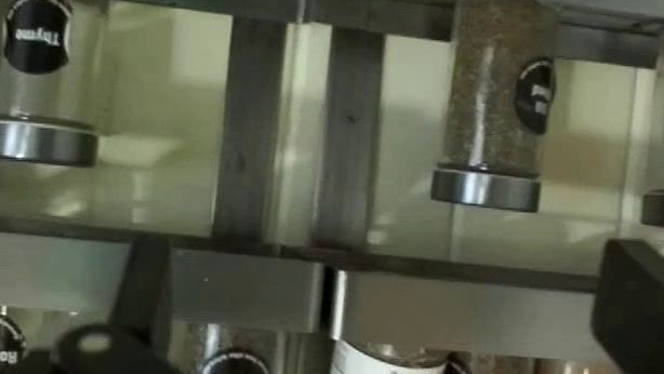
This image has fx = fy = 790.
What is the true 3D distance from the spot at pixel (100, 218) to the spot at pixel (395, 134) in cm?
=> 13.9 cm.
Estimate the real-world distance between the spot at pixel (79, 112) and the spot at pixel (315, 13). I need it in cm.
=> 11.5 cm.
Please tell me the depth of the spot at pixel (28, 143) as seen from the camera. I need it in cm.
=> 28.0 cm.
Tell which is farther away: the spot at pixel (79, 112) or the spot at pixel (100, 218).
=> The spot at pixel (100, 218).
